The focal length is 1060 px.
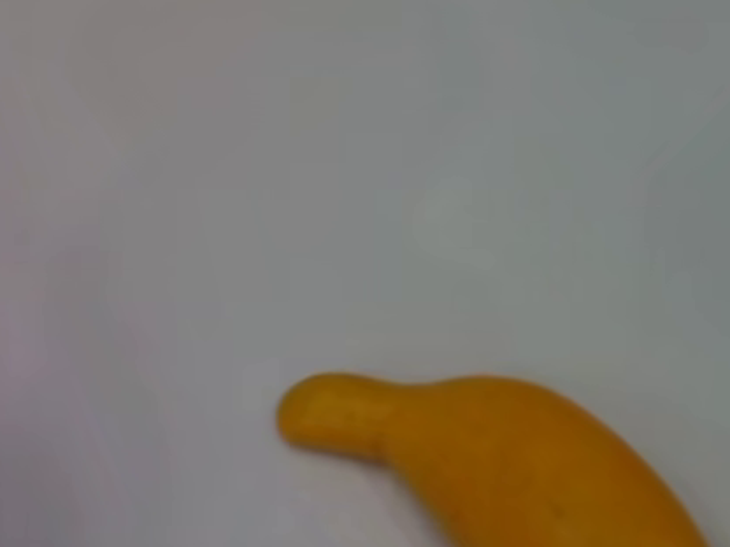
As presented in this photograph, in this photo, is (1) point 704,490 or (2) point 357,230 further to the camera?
(2) point 357,230

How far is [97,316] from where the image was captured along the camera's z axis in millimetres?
247

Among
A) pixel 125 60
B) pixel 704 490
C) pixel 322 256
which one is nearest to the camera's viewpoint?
pixel 704 490

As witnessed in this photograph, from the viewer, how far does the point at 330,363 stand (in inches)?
9.21

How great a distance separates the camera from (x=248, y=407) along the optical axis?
0.761ft

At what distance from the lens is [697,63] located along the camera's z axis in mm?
264

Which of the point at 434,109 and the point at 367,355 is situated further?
the point at 434,109

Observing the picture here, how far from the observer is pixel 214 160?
0.26 meters

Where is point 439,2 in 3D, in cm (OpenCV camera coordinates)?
(2.0, -7.2, 28.2)

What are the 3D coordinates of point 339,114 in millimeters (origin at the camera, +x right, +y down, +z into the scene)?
(-6, -40, 267)

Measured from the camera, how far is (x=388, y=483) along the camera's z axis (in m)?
0.22

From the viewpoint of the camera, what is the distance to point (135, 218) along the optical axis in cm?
25.9

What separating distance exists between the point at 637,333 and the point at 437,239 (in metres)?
0.05

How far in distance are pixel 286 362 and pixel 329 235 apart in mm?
33

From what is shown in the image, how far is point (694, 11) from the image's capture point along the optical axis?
0.27m

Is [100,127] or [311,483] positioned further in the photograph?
[100,127]

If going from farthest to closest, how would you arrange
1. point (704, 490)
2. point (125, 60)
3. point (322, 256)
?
1. point (125, 60)
2. point (322, 256)
3. point (704, 490)

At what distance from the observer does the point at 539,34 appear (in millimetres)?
273

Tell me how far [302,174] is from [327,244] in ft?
0.07

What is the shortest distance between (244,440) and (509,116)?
10.2cm

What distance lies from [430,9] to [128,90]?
8.1 centimetres

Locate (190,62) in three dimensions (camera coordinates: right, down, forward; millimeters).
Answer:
(-45, -55, 281)
